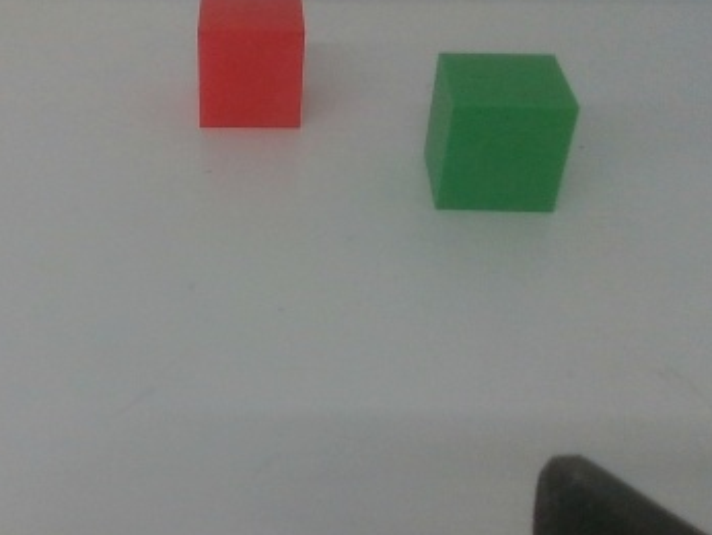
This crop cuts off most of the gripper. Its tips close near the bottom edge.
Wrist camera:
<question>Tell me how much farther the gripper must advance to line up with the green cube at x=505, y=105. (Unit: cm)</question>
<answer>It's 27.5cm.</answer>
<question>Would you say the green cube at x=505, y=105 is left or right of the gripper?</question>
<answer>Hmm, right.</answer>
